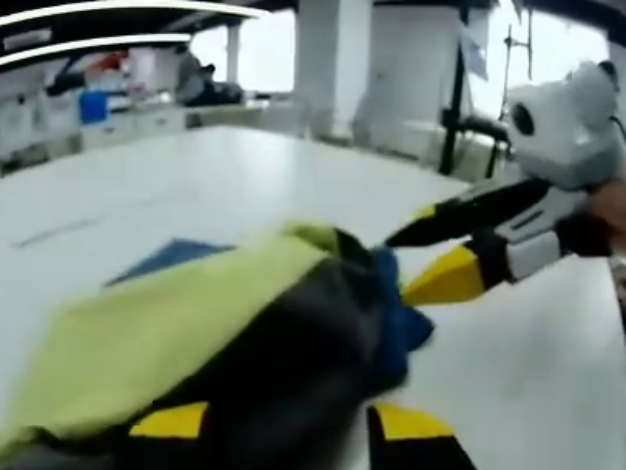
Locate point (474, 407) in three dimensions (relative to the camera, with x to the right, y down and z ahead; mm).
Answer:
(92, 92, 147)

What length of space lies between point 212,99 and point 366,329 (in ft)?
9.192

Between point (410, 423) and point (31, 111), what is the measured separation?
2382 millimetres

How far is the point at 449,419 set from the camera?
141 millimetres

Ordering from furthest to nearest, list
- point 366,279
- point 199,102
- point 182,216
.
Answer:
point 199,102 > point 182,216 > point 366,279

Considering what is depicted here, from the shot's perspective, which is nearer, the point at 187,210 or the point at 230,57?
the point at 187,210

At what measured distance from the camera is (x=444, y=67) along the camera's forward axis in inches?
150.40

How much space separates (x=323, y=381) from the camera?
123mm

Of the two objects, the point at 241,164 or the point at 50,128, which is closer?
the point at 241,164

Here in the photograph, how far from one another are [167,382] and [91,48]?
662.9 cm

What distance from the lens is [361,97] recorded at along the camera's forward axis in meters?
4.285

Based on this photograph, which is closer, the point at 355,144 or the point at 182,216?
the point at 182,216

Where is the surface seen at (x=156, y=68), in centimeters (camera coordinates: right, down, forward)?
(-268.0, -305.3, 482.5)

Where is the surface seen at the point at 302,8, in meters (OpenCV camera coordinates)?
(-0.070, -3.231, 3.846)

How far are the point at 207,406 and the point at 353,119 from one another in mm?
4388

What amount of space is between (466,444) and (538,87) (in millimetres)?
203

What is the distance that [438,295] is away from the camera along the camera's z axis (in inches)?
5.27

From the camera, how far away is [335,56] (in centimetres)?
382.1

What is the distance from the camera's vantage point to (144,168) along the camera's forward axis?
0.568m

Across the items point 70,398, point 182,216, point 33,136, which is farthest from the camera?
point 33,136

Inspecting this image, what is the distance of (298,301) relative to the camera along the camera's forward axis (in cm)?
13.9

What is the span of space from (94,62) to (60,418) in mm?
6293

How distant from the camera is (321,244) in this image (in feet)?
0.621
